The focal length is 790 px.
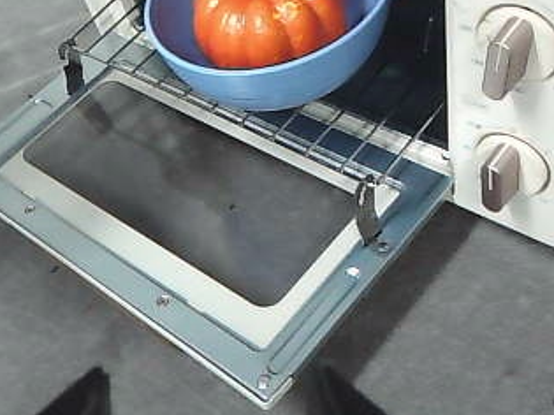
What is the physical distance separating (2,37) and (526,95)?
18.86 inches

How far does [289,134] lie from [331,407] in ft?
1.279

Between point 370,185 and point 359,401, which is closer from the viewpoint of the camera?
point 359,401

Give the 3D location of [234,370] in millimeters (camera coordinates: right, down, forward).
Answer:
(-21, 79, 386)

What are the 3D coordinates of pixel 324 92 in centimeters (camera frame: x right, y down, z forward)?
(2.4, -6.0, 41.2)

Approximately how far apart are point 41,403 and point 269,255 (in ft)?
0.514

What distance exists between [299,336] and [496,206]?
11.3 centimetres

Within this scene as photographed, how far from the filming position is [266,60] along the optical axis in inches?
16.02

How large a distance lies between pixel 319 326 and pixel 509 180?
11.3 centimetres

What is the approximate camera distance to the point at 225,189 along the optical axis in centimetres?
51.6

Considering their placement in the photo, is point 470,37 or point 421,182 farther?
point 421,182

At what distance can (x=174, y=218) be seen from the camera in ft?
1.665

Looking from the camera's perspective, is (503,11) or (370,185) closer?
(503,11)

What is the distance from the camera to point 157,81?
0.545 meters

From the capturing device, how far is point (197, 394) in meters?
0.426

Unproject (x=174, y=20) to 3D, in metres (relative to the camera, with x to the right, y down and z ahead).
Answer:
(-0.057, -0.105, 0.438)

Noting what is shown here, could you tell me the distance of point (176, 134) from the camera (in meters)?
0.556

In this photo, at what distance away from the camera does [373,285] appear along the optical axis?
0.451 metres

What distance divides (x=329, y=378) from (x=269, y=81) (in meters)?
0.287

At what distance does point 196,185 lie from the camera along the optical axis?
0.522m

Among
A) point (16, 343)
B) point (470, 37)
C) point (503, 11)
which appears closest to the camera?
point (503, 11)

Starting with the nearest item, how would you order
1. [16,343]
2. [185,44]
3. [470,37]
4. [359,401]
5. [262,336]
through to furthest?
[359,401]
[470,37]
[262,336]
[185,44]
[16,343]

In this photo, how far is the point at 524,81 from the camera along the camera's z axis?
0.340 m
